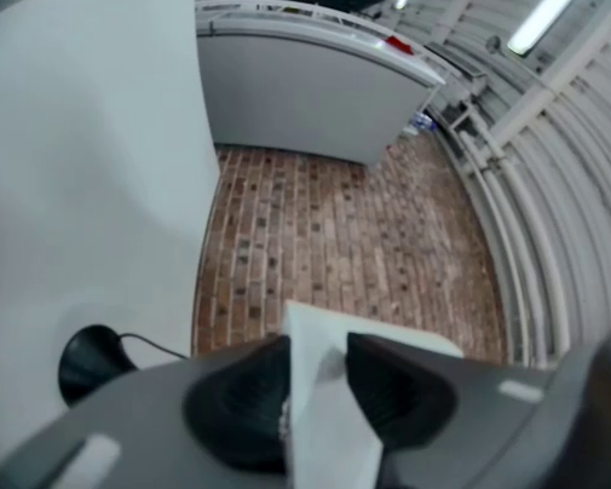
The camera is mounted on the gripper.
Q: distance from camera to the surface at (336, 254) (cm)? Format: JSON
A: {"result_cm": 77.7}
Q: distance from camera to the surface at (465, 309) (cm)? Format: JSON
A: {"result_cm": 79.2}
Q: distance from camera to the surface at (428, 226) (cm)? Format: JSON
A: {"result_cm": 95.3}
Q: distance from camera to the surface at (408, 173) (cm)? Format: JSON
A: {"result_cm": 110.1}
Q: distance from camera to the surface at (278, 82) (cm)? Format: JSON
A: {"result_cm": 54.8}
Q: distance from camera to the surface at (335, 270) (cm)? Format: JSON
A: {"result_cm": 75.0}
